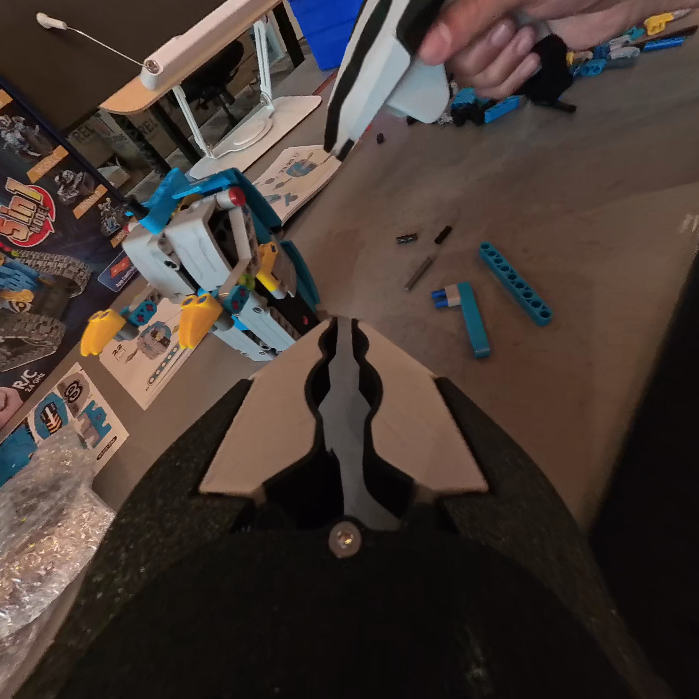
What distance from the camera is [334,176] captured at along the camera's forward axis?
1.093 ft

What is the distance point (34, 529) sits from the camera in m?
0.172

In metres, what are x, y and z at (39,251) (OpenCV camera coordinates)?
(-0.325, -0.103, 0.307)

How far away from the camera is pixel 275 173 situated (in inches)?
15.13

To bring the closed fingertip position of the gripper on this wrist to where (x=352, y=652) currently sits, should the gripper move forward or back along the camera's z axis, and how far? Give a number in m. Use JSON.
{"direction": "back", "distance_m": 0.113}

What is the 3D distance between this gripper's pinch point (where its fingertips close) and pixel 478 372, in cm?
7.8

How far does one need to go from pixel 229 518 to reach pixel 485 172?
29.5 cm

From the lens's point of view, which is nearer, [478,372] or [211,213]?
[211,213]

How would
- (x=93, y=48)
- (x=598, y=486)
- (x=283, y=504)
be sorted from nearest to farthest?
(x=283, y=504)
(x=598, y=486)
(x=93, y=48)

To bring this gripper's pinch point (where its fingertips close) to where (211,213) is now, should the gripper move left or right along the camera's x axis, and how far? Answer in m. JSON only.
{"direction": "left", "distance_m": 0.063}

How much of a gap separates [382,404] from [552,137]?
0.284 metres

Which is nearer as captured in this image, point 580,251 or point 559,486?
point 559,486

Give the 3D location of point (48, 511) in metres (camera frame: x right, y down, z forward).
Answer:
(-0.184, 0.099, 0.179)

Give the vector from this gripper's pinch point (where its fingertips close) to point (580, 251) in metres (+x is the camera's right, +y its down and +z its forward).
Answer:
(0.140, -0.045, 0.026)

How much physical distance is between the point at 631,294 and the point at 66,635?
0.234 meters

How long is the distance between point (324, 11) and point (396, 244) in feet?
1.593

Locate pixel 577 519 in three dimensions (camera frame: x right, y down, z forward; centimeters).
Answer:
(9.3, 7.0, 12.0)

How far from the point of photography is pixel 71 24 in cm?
29.1

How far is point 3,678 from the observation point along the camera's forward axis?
0.527 ft

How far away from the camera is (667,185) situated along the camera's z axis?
0.179 meters

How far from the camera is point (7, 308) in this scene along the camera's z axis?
0.299 meters

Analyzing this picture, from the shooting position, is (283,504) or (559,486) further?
(559,486)

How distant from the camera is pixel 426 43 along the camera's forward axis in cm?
16.1

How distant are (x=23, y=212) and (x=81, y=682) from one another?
0.422 meters

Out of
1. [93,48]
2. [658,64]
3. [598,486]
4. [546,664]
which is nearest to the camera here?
[546,664]

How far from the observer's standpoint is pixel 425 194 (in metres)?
0.259

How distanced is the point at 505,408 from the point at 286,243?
0.163 m
